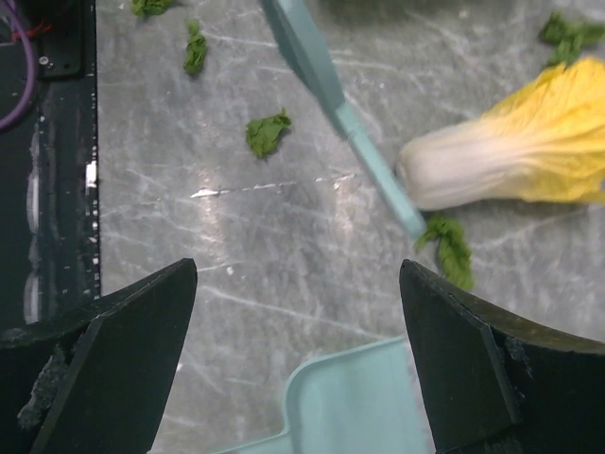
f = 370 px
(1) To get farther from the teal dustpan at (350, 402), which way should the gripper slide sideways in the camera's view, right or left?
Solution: Left
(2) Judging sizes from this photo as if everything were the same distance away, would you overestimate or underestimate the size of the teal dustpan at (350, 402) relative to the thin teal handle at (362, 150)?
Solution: Underestimate
